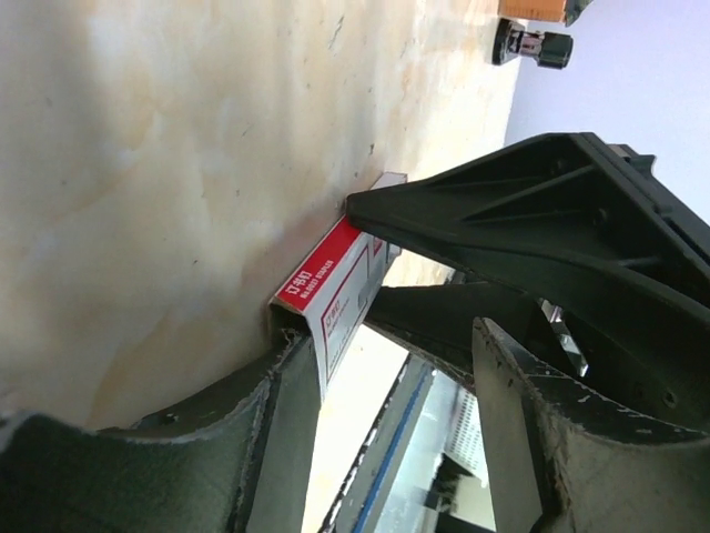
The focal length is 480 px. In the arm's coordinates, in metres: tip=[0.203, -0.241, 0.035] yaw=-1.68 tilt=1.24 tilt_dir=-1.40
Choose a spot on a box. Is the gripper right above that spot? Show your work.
Box: pixel (323, 299)
Going straight down, the gripper lands at: (398, 328)
Offset right in the picture ≈ -0.012 m
Offset up in the picture ≈ 0.015 m
Picture right, in the arm's axes = (cos(yaw), sin(yaw)) = (cos(-1.68), sin(-1.68)) = (-0.109, -0.994)
Picture up, in the arm's axes = (-sin(yaw), cos(yaw)) = (0.994, -0.109)
Move = offset right · picture right + offset up · picture up = -0.012 · (-0.109, -0.994) + 0.015 · (0.994, -0.109) = (0.016, 0.010) m
New position = tip + move = (0.203, -0.241) + (0.016, 0.010) = (0.219, -0.231) m
Distance to move = √(0.016² + 0.010²) = 0.019 m
Lined up (within 0.02 m)? 0.019 < 0.02, so yes
